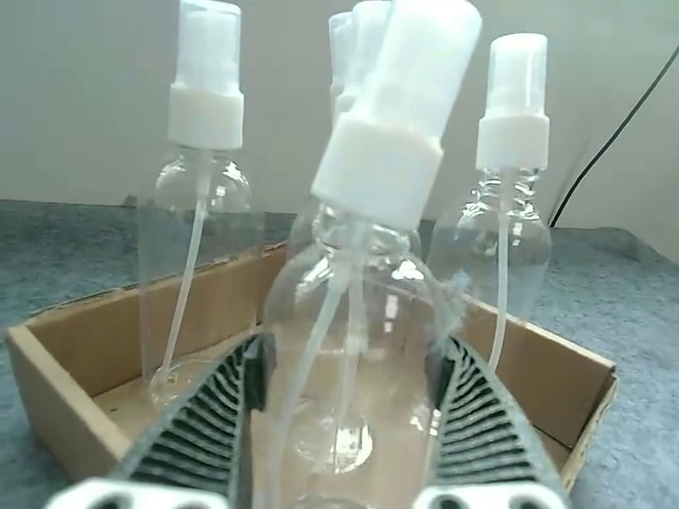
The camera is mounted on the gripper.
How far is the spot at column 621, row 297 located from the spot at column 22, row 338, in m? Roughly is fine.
0.36 meters
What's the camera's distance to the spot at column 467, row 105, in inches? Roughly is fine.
16 inches
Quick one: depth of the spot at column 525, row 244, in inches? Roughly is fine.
6 inches
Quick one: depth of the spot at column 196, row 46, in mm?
138 millimeters
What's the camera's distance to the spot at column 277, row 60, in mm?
352 millimeters
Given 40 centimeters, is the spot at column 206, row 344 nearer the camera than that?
yep
